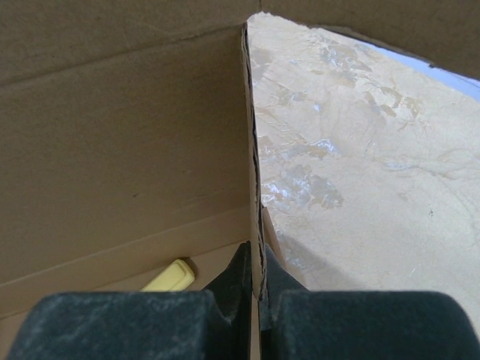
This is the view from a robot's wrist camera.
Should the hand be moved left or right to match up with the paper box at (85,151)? Relative to the gripper, the paper box at (85,151) is on the left.
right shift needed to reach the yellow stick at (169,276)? no
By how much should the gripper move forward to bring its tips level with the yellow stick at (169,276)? Ignoring sideways offset, the yellow stick at (169,276) is ahead of the fingertips along the gripper's axis by 47 millimetres.
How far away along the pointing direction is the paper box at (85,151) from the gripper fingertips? For the fingertips to be even with the paper box at (85,151), the arm must advance 22 millimetres.
